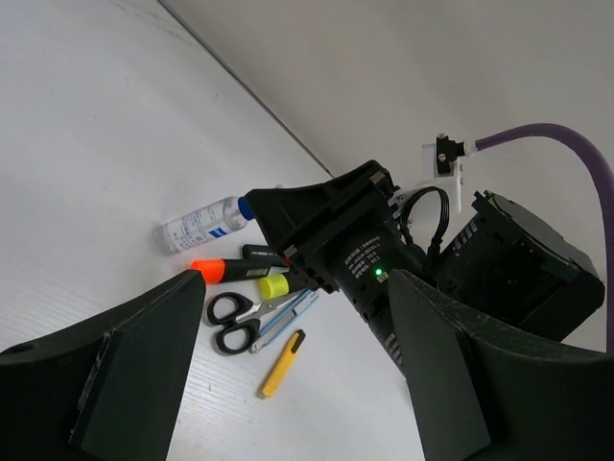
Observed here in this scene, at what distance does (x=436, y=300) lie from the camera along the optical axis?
10.6 cm

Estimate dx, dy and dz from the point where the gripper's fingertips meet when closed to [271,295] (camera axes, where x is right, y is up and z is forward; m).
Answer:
(-0.038, -0.052, 0.287)

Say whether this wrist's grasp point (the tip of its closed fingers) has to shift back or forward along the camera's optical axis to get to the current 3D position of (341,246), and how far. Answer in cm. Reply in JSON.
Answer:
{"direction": "forward", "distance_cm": 11.0}

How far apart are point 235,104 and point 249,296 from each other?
0.945 ft

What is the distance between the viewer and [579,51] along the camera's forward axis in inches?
19.33

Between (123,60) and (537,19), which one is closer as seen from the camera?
(123,60)

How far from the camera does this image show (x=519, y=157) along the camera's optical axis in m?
0.63

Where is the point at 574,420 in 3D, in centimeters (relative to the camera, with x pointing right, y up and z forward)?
(3.6, -2.5, 5.0)

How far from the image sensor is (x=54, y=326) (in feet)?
0.89

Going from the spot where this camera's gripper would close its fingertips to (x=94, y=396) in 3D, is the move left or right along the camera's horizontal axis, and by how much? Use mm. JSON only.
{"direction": "left", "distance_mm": 37}

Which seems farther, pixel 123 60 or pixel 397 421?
pixel 397 421

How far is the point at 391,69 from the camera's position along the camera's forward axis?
0.55 metres

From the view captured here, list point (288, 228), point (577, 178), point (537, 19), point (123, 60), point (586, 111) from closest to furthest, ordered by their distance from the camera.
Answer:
point (288, 228)
point (123, 60)
point (537, 19)
point (586, 111)
point (577, 178)

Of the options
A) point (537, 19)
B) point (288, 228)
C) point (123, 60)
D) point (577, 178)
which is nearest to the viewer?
point (288, 228)

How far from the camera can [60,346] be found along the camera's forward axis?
0.243ft

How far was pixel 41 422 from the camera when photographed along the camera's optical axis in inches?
2.42

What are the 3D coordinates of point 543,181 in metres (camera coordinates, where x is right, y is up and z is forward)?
(0.417, 0.096, 0.663)

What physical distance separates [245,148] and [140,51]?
0.17m

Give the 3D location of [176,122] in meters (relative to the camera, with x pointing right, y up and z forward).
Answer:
(-0.158, 0.134, 0.441)

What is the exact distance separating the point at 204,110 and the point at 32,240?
0.28 m

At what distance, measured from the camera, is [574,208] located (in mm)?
701

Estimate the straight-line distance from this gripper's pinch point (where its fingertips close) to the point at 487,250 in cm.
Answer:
10.7

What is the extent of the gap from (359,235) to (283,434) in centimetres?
25.4

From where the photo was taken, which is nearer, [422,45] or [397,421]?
[422,45]

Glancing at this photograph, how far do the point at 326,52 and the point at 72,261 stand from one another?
0.43 metres

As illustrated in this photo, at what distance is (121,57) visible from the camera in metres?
0.41

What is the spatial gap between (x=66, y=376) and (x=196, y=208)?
1.191 feet
